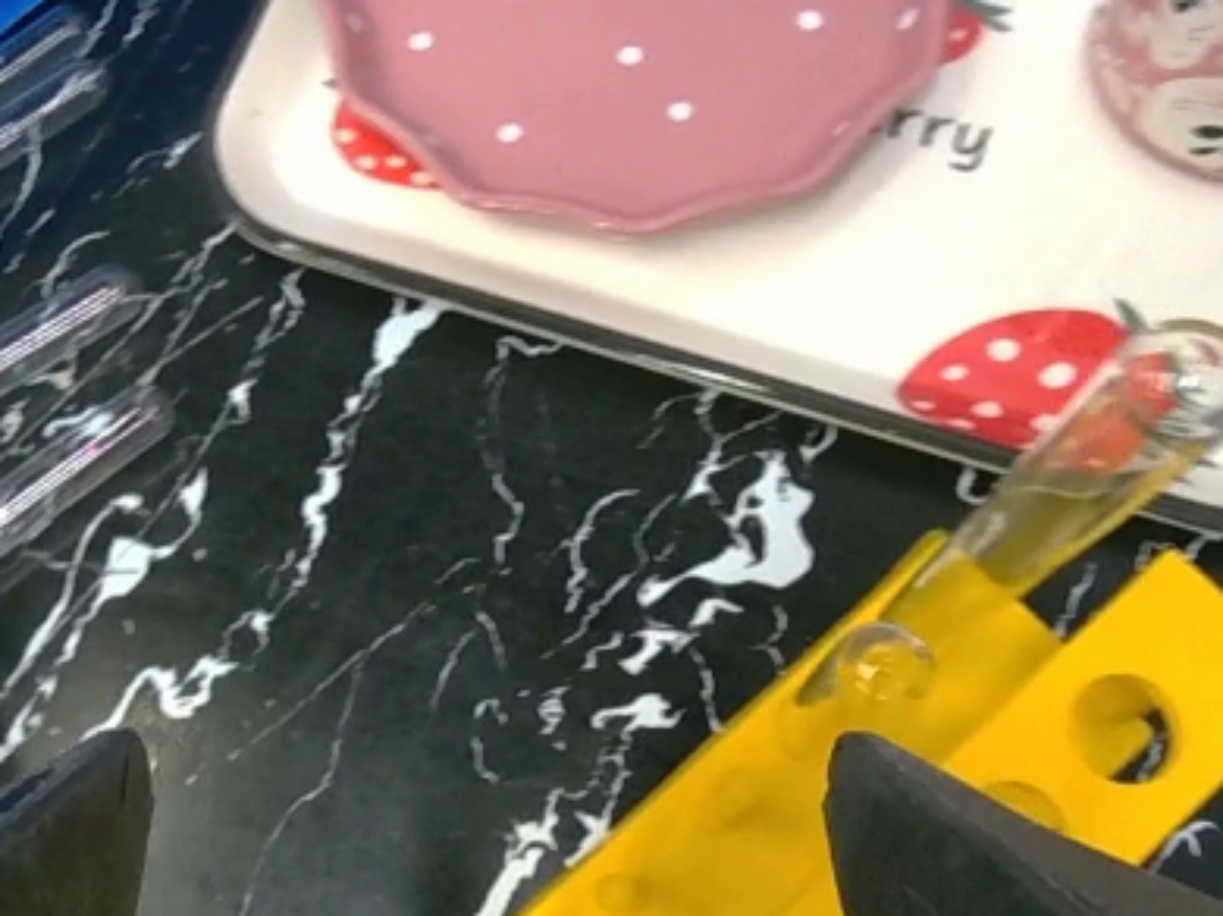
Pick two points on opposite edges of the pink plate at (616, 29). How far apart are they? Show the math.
Physical span ≈ 18.1 cm
Opposite edges: (330, 32), (942, 32)
Span in pixels = 942 − 330 = 612 px
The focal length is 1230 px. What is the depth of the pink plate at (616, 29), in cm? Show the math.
Depth = focal length × physical span / span in pixels = 1230 × 18.1 / 612 = 36.4 cm
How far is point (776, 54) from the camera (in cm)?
37.1
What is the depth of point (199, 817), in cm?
34.6
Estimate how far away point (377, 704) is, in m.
0.349
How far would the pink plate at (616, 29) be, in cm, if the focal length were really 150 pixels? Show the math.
Depth = focal length × physical span / span in pixels = 150 × 18.1 / 612 = 4.4 cm
